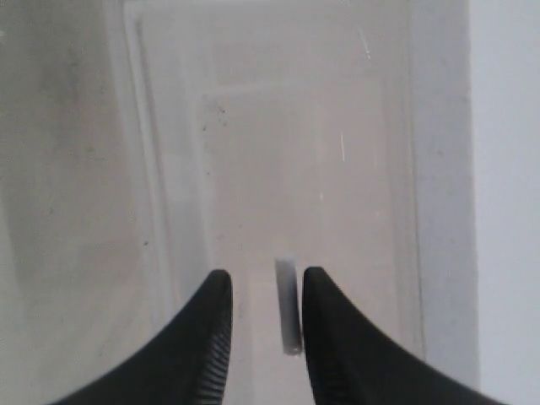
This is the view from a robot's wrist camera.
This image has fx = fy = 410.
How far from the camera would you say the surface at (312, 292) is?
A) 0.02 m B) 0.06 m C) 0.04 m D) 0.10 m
D
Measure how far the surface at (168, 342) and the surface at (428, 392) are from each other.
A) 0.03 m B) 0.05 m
B
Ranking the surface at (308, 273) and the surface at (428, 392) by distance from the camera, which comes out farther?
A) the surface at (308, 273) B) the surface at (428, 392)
A
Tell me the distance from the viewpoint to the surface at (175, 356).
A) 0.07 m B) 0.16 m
A
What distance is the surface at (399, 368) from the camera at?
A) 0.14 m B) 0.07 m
B
